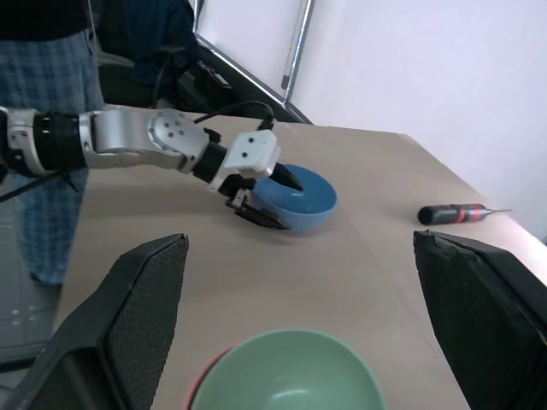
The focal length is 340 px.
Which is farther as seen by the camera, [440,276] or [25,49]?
[25,49]

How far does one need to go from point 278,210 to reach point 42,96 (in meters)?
0.560

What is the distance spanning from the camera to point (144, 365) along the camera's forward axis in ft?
0.227

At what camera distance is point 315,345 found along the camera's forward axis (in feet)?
0.935

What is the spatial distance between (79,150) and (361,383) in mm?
344

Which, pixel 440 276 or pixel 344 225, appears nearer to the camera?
pixel 440 276

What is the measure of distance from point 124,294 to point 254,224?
0.412 metres

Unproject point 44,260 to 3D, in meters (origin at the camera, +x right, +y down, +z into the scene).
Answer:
(-0.700, 0.163, 1.031)

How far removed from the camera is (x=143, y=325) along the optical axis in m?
0.070

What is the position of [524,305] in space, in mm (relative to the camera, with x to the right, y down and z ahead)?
(48, 18, 62)

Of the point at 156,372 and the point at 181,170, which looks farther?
the point at 181,170

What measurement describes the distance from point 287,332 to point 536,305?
9.26 inches

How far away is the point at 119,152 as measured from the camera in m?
0.345

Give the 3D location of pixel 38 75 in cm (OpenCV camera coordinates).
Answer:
(-44.2, -25.5, 63.3)

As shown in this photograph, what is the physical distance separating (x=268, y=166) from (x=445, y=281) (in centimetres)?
29.0

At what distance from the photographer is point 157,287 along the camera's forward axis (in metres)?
0.079

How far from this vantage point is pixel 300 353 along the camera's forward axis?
29.1 centimetres

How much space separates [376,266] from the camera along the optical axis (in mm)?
470

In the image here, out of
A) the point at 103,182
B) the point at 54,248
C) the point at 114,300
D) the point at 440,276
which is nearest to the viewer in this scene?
the point at 114,300

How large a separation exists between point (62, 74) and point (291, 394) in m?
0.702

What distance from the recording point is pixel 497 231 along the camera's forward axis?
24.81 inches

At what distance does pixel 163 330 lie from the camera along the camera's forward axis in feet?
0.268

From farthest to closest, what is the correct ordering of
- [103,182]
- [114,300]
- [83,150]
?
[103,182] > [83,150] > [114,300]
